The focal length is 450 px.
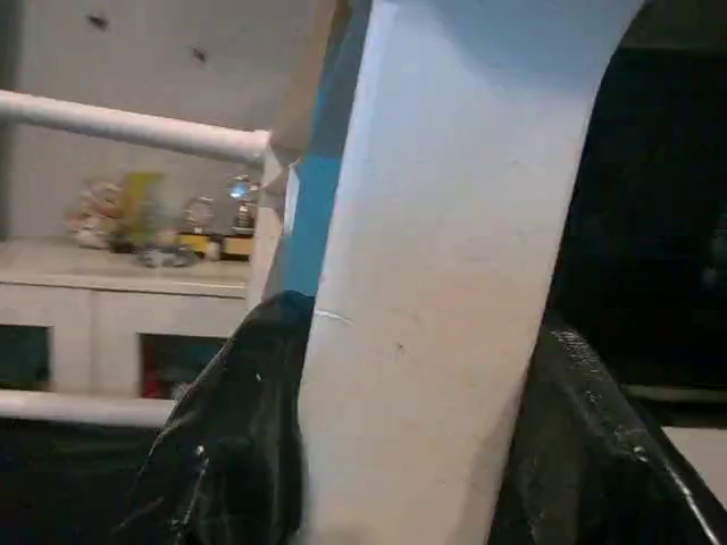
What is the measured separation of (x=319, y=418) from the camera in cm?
7.8

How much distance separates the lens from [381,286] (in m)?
0.077

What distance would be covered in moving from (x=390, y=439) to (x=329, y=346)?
0.064ft

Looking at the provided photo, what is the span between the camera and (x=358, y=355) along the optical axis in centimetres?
7.8

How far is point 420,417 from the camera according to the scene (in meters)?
0.080

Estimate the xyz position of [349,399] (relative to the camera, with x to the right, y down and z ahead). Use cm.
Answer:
(-0.3, 2.1, 7.8)

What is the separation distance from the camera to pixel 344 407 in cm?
7.8

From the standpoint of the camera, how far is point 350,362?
0.256 feet

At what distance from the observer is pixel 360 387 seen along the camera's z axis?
7.8cm

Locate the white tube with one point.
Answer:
(453, 284)

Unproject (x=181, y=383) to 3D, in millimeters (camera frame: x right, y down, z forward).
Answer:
(-310, 177, 764)

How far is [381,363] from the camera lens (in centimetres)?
7.8
